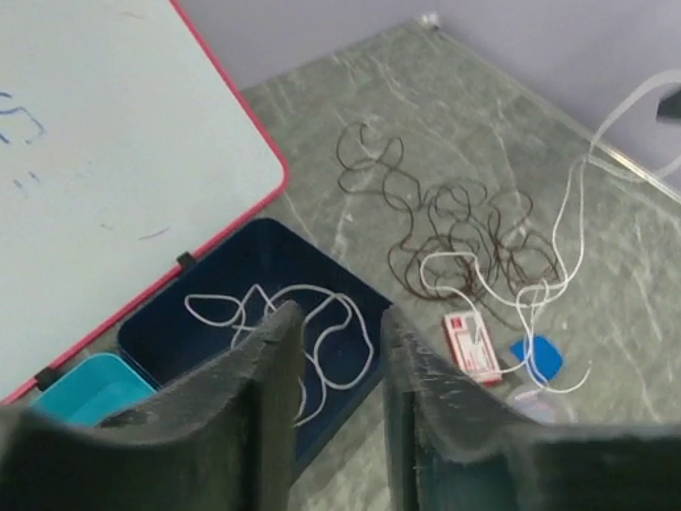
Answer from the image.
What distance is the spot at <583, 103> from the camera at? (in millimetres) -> 779 mm
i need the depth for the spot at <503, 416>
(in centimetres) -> 7.6 cm
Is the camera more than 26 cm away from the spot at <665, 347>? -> yep
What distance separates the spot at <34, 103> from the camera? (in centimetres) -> 48.9 cm
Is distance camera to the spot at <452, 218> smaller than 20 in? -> nope
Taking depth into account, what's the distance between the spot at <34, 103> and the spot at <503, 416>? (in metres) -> 0.522 m
